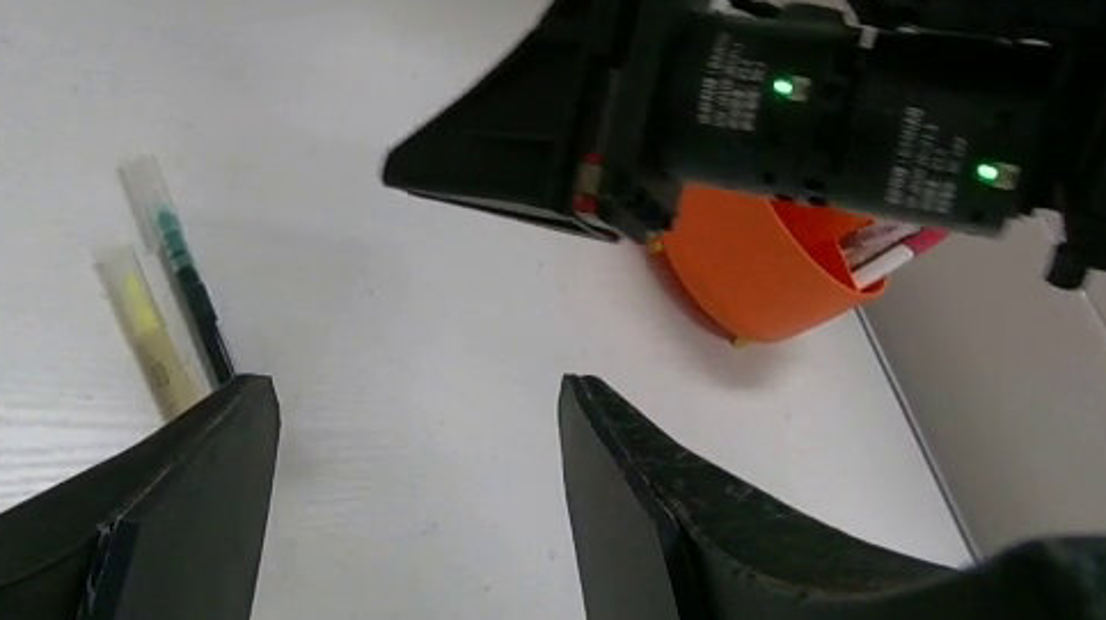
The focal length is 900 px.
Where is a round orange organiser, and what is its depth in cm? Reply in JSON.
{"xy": [756, 259], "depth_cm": 55.3}
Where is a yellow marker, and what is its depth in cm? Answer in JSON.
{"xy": [156, 351], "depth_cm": 35.6}
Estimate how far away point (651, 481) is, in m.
0.095
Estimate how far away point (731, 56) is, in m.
0.263
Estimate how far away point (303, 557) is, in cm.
35.1
